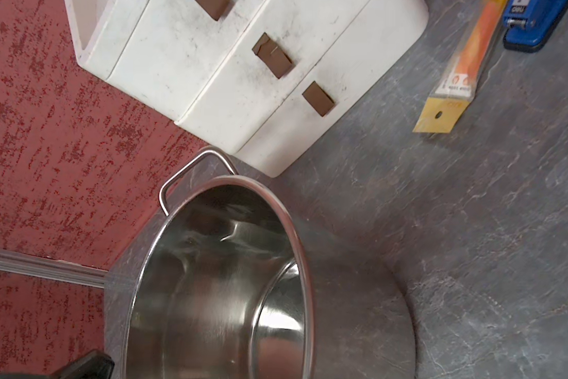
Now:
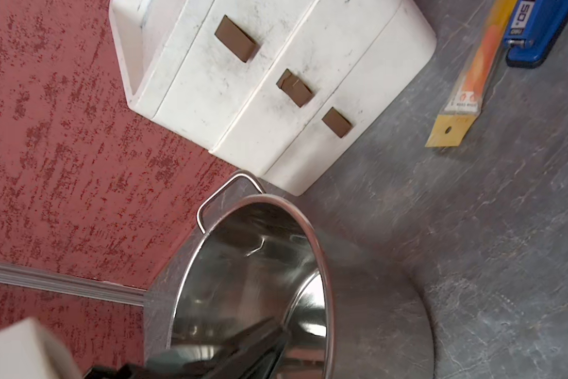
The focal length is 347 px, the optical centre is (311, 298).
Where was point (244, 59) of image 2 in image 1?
[215, 17]
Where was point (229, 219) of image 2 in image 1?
[195, 201]
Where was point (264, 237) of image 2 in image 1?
[235, 223]
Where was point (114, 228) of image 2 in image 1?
[69, 202]
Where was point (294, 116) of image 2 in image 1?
[272, 88]
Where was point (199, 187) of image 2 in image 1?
[166, 162]
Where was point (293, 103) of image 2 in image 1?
[270, 72]
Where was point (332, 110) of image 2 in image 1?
[313, 85]
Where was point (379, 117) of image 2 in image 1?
[364, 96]
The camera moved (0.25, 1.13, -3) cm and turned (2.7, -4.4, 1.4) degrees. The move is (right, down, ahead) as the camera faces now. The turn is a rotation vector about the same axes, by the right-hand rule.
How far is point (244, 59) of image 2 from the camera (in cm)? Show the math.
In image 1: (215, 17)
Lens distortion: small, but non-square pixels can throw off triangulation
Depth ≈ 35.5 cm
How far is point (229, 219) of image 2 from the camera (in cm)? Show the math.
In image 1: (195, 201)
Lens distortion: small, but non-square pixels can throw off triangulation
Depth ≈ 36.7 cm
